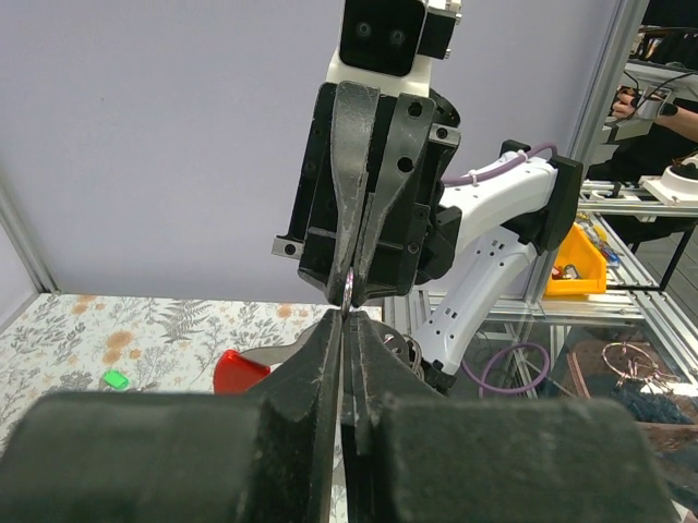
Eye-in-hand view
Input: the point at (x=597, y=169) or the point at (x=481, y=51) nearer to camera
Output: the point at (x=481, y=51)
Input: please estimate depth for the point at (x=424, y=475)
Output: 3.0 cm
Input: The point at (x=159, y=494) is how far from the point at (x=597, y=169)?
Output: 167.0 cm
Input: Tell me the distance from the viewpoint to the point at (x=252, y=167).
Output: 74.0 cm
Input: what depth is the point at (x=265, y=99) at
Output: 67.2 cm
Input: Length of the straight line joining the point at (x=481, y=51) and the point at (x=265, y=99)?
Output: 33.5 cm
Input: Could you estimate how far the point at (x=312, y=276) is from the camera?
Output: 21.1 cm
